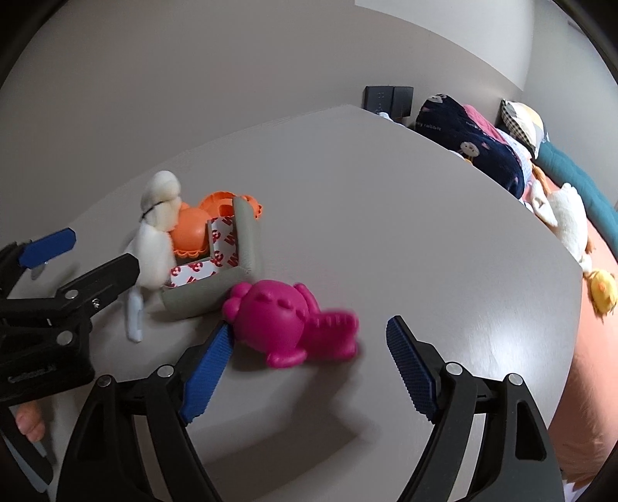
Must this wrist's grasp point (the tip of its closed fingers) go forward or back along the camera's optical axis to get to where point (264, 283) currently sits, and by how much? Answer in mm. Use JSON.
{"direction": "back", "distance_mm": 19}

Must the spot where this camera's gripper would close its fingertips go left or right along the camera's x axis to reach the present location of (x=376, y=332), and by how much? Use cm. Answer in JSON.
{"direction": "right", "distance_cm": 3.8}

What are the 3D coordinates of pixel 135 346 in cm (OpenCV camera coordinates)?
(-12.0, 5.9, 12.1)

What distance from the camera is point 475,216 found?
197 millimetres

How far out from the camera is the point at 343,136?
0.944 ft

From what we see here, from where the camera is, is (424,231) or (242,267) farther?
(424,231)

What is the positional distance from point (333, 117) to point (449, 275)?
309 mm

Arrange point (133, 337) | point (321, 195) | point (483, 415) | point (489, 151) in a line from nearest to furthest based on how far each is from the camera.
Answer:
1. point (483, 415)
2. point (133, 337)
3. point (321, 195)
4. point (489, 151)

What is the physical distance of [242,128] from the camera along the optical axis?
310 mm

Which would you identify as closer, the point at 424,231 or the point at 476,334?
the point at 476,334

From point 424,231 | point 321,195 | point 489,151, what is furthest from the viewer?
point 489,151

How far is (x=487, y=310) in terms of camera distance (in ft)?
0.450

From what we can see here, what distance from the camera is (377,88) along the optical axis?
1.262 feet

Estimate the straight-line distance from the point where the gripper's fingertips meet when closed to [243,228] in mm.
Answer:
67

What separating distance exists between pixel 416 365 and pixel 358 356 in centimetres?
5.1

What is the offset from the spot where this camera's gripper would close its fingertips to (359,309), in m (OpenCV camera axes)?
(0.029, -0.006, 0.014)

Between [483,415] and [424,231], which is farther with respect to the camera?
[424,231]

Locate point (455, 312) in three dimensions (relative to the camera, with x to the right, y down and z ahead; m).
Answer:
(0.099, 0.036, 0.138)

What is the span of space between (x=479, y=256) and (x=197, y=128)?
14.39 inches

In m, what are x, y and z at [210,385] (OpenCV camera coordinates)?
(-0.040, 0.050, 0.079)

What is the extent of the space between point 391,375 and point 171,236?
0.536 feet

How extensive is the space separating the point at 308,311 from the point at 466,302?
0.387 feet

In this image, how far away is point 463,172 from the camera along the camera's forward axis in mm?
248

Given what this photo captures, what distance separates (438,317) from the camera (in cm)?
13.7

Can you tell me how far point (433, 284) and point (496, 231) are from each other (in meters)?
0.116

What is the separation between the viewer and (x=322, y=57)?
284 mm

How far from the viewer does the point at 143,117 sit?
203 mm
